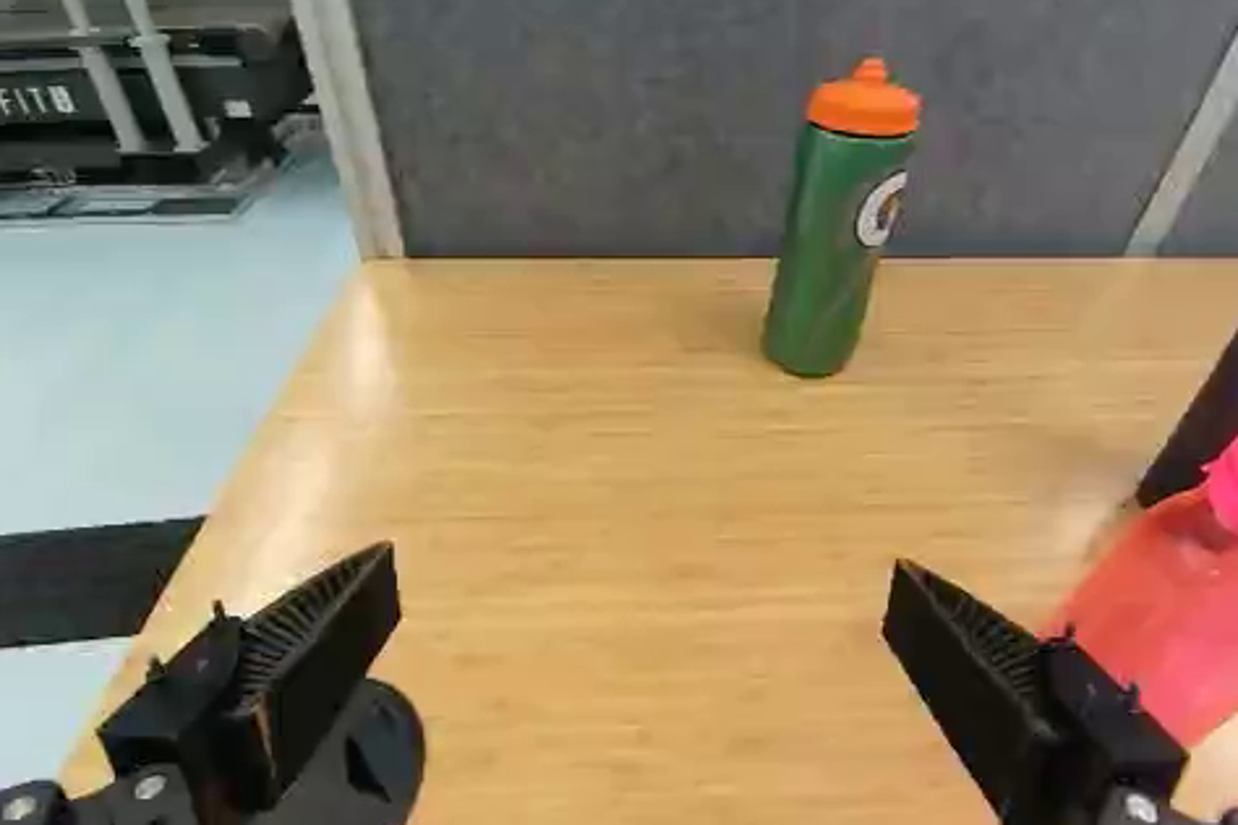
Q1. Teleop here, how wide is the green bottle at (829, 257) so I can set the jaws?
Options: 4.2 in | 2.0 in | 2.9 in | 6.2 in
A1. 2.9 in

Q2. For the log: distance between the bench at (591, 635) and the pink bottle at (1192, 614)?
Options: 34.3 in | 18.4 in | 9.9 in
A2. 9.9 in

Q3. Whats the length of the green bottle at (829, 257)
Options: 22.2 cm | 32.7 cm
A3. 22.2 cm

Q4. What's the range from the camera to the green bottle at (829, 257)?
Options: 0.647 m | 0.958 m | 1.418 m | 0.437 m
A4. 0.437 m

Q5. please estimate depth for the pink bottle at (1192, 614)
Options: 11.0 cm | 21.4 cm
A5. 21.4 cm

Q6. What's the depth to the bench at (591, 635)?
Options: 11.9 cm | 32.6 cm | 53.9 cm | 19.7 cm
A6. 32.6 cm

